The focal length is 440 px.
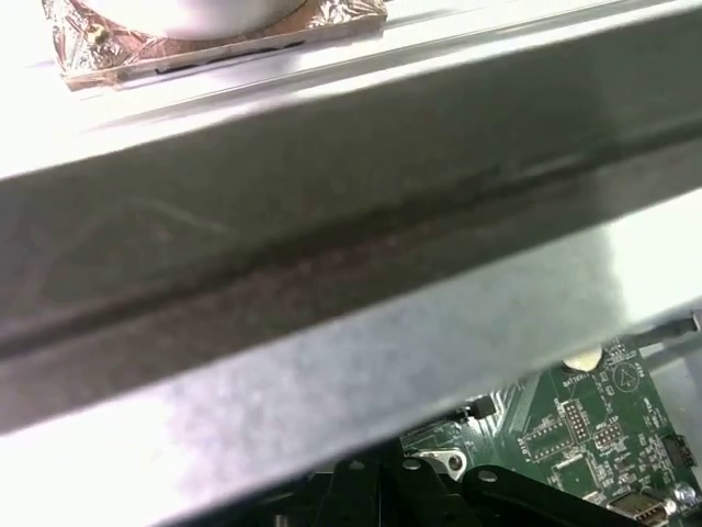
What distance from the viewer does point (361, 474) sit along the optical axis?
0.352ft

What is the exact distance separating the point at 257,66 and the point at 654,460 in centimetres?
25.7

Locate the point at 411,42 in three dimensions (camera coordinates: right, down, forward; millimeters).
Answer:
(33, -121, 230)

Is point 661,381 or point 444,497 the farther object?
point 661,381

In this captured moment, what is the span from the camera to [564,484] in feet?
0.574

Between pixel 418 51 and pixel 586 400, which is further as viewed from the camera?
pixel 418 51

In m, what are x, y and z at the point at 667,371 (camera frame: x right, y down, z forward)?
(0.153, 0.050, 0.207)

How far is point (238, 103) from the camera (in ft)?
0.699

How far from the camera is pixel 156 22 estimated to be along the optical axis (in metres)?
0.199

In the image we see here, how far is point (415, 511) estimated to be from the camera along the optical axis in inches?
3.58

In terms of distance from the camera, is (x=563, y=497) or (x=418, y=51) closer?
(x=563, y=497)

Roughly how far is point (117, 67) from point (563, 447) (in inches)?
10.23

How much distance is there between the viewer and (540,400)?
18.0 centimetres

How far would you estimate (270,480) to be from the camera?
4.47 inches

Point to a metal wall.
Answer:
[328,275]

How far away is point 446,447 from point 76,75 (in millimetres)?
231

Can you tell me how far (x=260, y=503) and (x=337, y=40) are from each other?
0.703 feet

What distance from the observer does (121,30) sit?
0.663 feet
